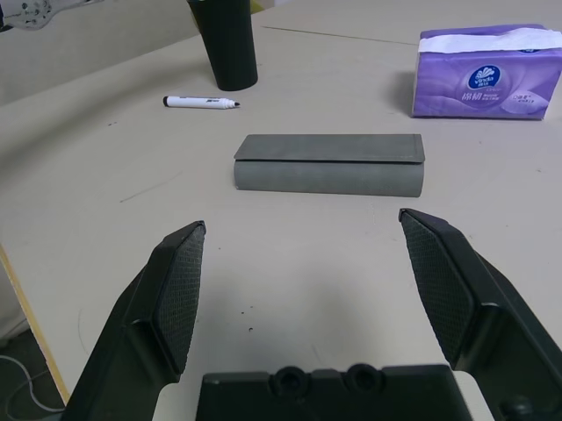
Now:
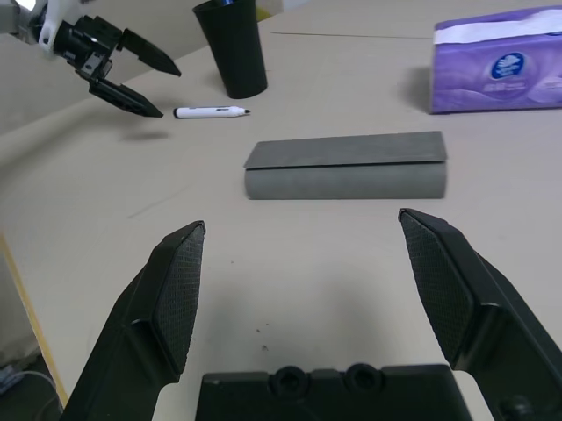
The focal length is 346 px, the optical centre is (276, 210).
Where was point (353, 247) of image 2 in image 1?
[334, 239]
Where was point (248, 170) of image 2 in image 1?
[237, 161]
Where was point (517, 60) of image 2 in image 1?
[493, 72]
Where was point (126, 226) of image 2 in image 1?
[116, 210]
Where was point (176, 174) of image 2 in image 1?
[166, 161]
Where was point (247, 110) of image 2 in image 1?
[236, 103]
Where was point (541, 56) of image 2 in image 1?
[514, 70]
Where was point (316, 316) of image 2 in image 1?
[298, 300]
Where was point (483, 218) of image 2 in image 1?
[453, 217]
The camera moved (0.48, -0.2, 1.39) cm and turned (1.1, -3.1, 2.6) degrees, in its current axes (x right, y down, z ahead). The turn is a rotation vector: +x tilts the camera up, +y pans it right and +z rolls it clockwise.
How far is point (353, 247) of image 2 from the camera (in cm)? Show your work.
Same point in image 1: (334, 239)
Lens distortion: small
With the camera's turn undone = (334, 239) rotated by (-1.1, 3.1, -2.6) degrees = (355, 243)
Parallax in y = 243 − 247 = -4 px, too small to triangulate
Depth by eye ≈ 23.6 cm
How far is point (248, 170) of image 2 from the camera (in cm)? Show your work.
Same point in image 1: (237, 161)
Lens distortion: small
With the camera's turn undone = (237, 161) rotated by (-1.1, 3.1, -2.6) degrees = (254, 169)
Parallax in x = 254 − 248 = 6 px, too small to triangulate
Depth by eye ≈ 28.5 cm
